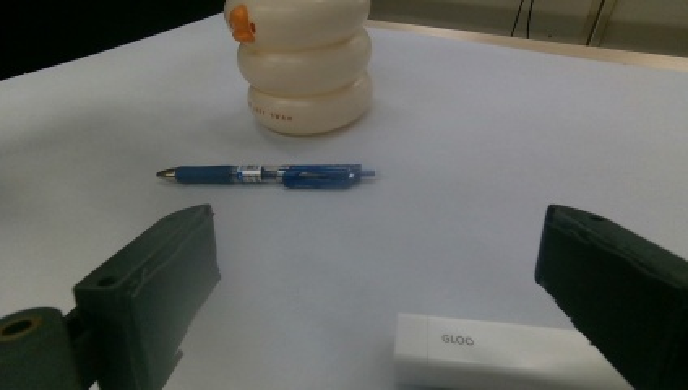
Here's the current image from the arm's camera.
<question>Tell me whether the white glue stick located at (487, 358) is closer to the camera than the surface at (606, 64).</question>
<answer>Yes</answer>
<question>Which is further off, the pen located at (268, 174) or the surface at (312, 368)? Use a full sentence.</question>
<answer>Comparing how far the pen located at (268, 174) and the surface at (312, 368) are from the camera, the farther is the pen located at (268, 174).</answer>
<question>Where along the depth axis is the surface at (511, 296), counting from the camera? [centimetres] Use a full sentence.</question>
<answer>The range from the camera to the surface at (511, 296) is 15.4cm.</answer>
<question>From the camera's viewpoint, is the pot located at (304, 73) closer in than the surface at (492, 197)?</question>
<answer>No</answer>
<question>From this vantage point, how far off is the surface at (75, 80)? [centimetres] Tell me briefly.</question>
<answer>From the lens, the surface at (75, 80) is about 41.5cm away.</answer>
